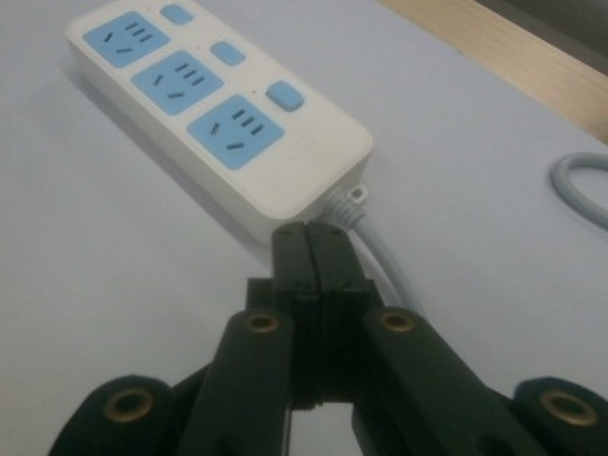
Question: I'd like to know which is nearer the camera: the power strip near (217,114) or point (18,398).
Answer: point (18,398)

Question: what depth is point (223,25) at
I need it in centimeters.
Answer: 22.4 cm

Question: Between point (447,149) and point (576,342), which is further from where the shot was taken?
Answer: point (447,149)

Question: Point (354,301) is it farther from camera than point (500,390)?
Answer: no

